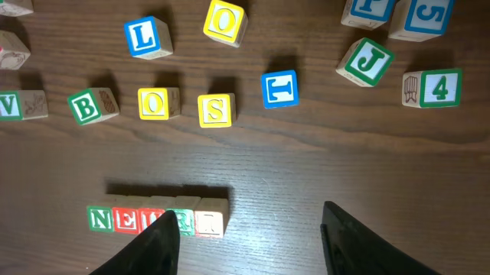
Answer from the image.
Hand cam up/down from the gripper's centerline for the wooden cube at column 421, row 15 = up
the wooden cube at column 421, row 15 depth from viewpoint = 190 millimeters
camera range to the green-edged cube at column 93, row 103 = 242 millimeters
